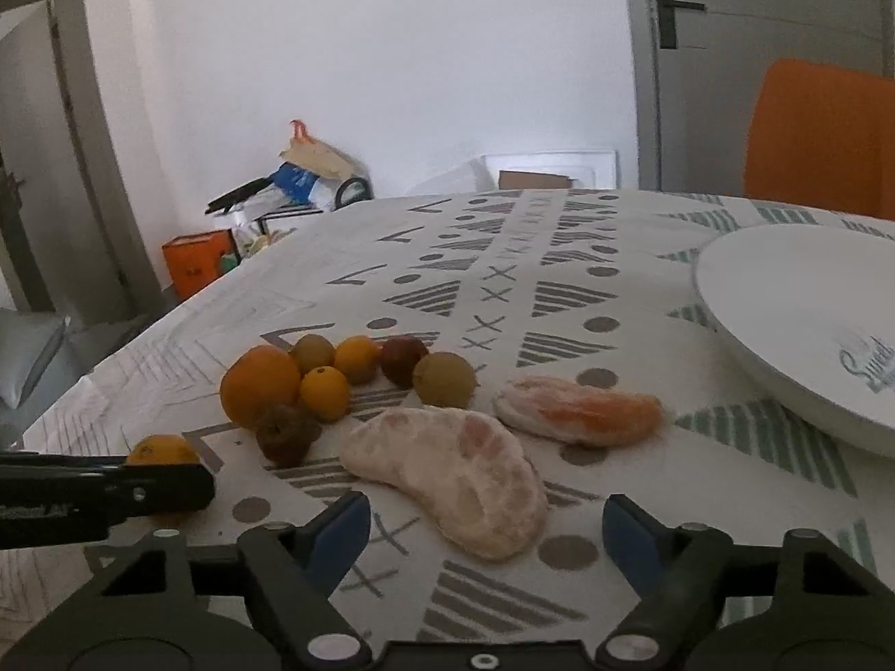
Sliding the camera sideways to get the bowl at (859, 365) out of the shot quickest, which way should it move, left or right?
Left.
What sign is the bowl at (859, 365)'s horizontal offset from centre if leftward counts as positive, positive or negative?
Negative.
